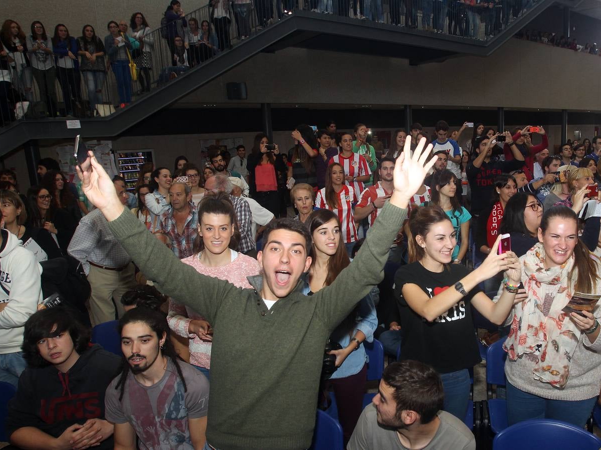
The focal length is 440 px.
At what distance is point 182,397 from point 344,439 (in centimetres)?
107

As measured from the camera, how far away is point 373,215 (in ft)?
16.6

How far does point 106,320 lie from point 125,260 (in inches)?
24.8

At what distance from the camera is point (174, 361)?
2.32 m

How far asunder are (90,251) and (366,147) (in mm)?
4486

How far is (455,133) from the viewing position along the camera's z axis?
27.8 ft

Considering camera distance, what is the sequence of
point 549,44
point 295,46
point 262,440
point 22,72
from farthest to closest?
point 549,44 → point 295,46 → point 22,72 → point 262,440

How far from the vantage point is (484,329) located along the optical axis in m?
4.50

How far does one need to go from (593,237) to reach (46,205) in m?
5.22

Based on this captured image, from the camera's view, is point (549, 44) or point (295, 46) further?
point (549, 44)

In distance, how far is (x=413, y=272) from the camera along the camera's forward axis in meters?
2.47

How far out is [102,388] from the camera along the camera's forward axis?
2.43 metres

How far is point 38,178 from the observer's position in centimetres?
751

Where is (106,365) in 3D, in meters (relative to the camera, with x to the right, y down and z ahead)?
(-1.08, 0.78, 2.46)

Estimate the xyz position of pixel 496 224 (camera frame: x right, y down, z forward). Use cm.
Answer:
(192, -1, 433)

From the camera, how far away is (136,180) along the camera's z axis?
9905 millimetres

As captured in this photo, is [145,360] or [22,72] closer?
[145,360]

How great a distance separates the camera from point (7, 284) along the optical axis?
2777 mm

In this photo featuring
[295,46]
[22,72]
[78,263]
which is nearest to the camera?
[78,263]

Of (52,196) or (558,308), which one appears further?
(52,196)

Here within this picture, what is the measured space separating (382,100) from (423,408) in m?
11.5

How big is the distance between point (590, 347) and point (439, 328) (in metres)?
0.70

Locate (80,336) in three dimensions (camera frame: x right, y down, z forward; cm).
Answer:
(-124, 63, 250)
